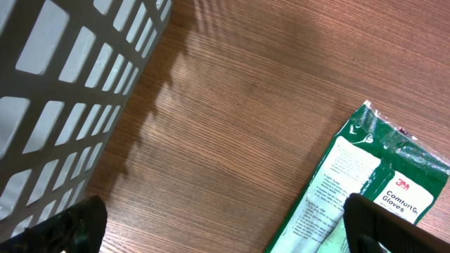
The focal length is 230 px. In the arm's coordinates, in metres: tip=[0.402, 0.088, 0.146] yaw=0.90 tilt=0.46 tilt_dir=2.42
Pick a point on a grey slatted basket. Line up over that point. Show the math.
Grey slatted basket: at (77, 44)
Spot straight below the gripper: (220, 158)
Gap right in the image ≈ -0.066 m
Gap up in the image ≈ 0.070 m
Image right, in the arm's axes = (cos(yaw), sin(yaw)) = (cos(0.90), sin(0.90)) = (0.622, 0.783)
Image up, in the arm's axes = (-sin(yaw), cos(yaw)) = (-0.783, 0.622)
Move = gap right × image right + gap up × image up = -0.066 × (0.622, 0.783) + 0.070 × (-0.783, 0.622) = (-0.096, -0.008) m
Goal = tip + move = (0.402, 0.088) + (-0.096, -0.008) = (0.306, 0.080) m
Distance to move = √((-0.096)² + (-0.008)²) = 0.096 m
Lined up already (within 0.02 m)? 0.096 ≥ 0.02, so no
